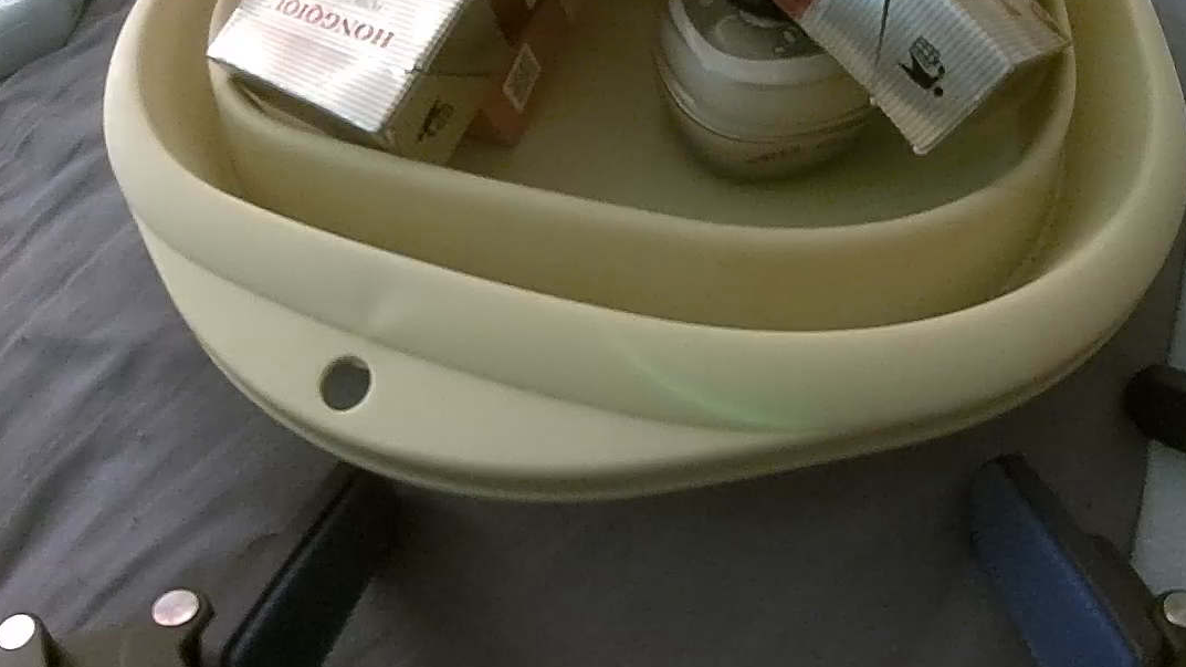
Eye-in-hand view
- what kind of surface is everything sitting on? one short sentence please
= it's all on a wrinkled grey cloth.
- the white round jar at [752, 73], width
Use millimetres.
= 39
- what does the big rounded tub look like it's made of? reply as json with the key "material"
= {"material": "plastic"}
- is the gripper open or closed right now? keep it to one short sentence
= the gripper is open, with its fingers wide apart.
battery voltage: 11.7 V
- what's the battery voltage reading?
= 11.7 V
